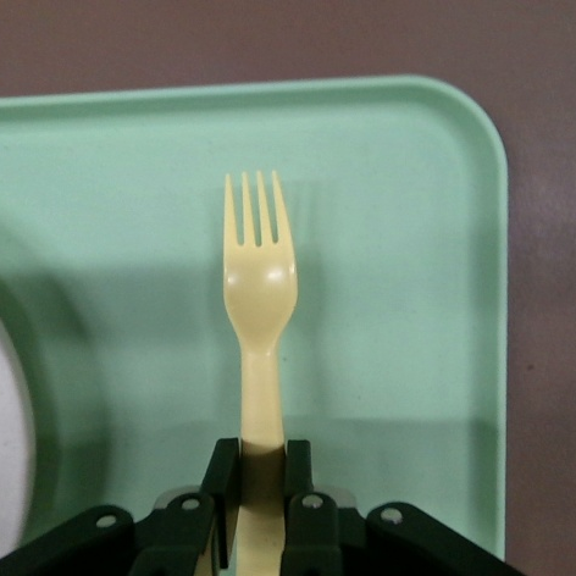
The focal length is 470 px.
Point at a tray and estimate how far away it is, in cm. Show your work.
Location: (78, 204)
Edges: (203, 88), (203, 470)
Size in the image = 470 - 88 = 382 px
True size ≈ 14.2 cm
Distance from the camera = focal length * true size / size in the image = 470 * 14.2 / 382 = 17.5 cm
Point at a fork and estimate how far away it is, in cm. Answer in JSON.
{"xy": [260, 273], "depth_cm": 15.3}
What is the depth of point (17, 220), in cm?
18.2
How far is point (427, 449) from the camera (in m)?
0.18
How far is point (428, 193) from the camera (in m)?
0.17
